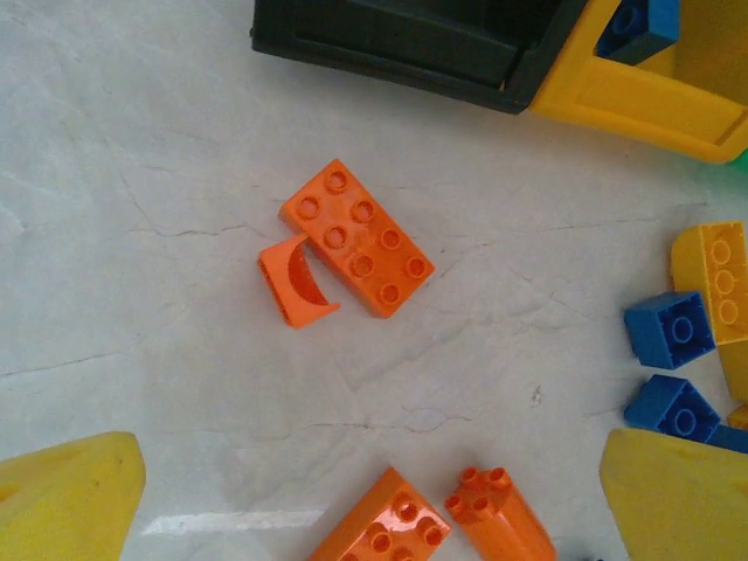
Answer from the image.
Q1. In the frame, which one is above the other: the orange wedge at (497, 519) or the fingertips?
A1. The fingertips appear above the orange wedge at (497, 519) in the frame.

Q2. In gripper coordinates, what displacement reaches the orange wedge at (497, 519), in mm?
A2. It's 53 mm right, 98 mm down and 58 mm forward in the gripper's frame.

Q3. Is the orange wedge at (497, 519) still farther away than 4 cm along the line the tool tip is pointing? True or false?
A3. true

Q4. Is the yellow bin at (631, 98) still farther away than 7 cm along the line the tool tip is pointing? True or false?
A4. true

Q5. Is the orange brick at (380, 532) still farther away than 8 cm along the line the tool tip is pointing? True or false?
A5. false

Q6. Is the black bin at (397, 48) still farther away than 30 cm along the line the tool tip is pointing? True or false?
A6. false

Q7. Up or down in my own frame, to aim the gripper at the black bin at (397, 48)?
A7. To aim directly at the black bin at (397, 48), the end effector must shift, in its own frame, up.

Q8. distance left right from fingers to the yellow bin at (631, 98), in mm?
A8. I'd say 118 mm right.

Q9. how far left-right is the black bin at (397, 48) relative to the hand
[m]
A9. My estimate is 0.012 m right.

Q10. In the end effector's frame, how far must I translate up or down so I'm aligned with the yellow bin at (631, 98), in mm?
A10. The gripper's vertical error to the yellow bin at (631, 98), expressed in its own frame, is 57 mm up.

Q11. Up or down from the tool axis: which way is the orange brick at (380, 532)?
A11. In the gripper frame, the vertical direction toward the orange brick at (380, 532) is down.

